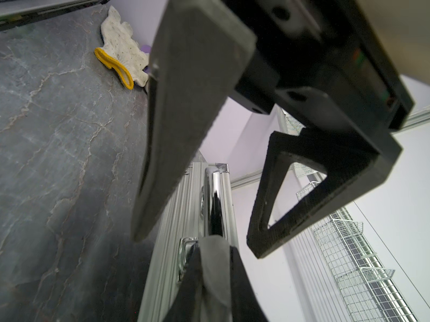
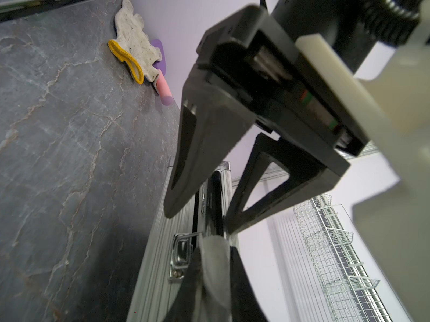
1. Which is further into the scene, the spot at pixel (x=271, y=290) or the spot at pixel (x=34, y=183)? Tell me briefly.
The spot at pixel (x=271, y=290).
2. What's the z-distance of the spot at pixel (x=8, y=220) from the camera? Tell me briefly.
Around 124 millimetres.
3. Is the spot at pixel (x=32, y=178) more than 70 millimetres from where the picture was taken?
Yep
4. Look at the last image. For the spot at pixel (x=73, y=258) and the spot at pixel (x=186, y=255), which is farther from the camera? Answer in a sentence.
The spot at pixel (x=73, y=258) is further away.
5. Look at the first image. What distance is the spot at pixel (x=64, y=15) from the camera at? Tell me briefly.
Approximately 244 millimetres.
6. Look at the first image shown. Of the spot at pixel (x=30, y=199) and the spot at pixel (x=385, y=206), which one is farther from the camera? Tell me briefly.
The spot at pixel (x=385, y=206), I'd say.
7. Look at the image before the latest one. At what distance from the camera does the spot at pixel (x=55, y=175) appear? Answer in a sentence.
I'd say 171 millimetres.
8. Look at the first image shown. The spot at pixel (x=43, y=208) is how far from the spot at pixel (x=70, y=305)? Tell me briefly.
Approximately 80 millimetres.
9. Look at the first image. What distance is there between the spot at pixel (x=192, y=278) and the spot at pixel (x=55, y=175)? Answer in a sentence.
It comes to 179 millimetres.
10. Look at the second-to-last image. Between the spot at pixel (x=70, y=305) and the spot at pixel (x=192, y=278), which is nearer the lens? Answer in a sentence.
The spot at pixel (x=192, y=278) is nearer.
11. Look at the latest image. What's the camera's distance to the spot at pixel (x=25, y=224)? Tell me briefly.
133 millimetres or so.
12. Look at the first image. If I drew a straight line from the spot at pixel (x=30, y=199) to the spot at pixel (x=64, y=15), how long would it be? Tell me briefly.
Estimated: 247 millimetres.
